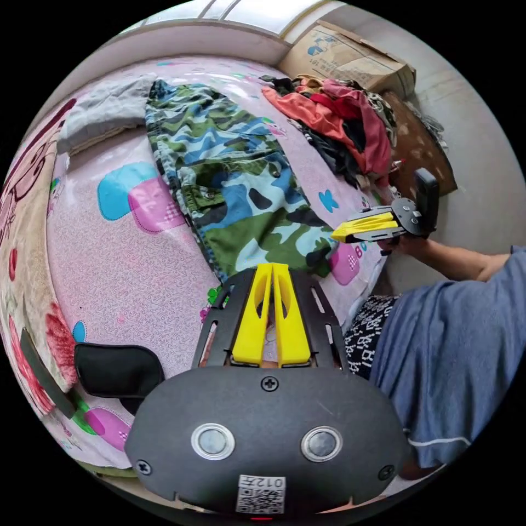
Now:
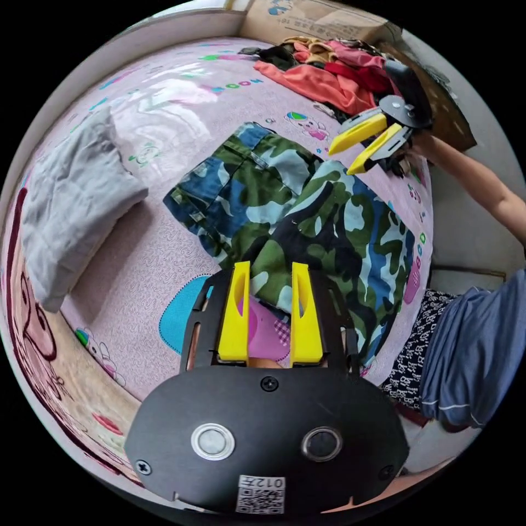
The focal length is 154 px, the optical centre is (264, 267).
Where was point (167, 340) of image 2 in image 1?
[99, 189]
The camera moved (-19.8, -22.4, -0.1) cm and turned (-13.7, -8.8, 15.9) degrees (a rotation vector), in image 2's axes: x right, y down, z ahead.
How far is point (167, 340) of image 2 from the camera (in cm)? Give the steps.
In image 1: (99, 189)
Lens distortion: too large to triangulate
Estimated depth ≈ 19.9 cm
